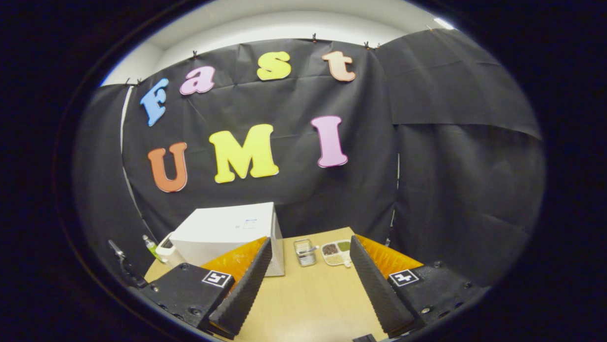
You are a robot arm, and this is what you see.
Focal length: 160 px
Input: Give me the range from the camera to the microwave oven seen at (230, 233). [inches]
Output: Roughly 17.5 inches from the viewpoint.
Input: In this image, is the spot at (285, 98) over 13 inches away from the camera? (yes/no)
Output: Yes.
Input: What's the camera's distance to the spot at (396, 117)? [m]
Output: It's roughly 0.780 meters from the lens.
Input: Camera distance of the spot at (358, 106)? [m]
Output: It's 0.791 meters away.
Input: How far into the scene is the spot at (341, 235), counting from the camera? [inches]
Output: Around 29.5 inches.
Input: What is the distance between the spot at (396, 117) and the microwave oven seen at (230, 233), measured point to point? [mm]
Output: About 1052 millimeters apart.
